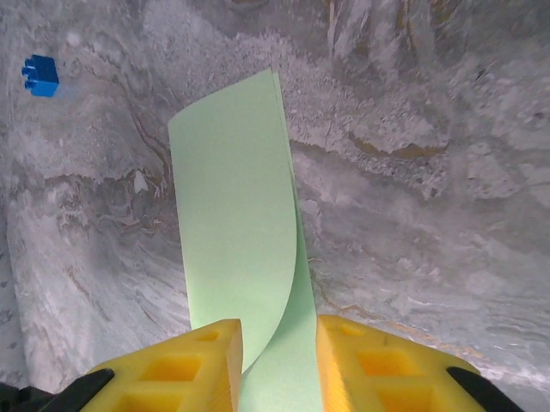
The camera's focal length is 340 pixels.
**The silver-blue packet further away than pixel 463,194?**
I can't answer that: there isn't a silver-blue packet in the photo.

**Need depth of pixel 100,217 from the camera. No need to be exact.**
roughly 328 millimeters

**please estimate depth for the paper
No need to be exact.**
roughly 200 millimeters

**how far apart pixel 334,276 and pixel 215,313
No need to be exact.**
roughly 100 millimeters

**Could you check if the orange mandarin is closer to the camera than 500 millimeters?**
I don't see any orange mandarin in this image.

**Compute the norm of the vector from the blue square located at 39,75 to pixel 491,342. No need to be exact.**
roughly 445 millimeters

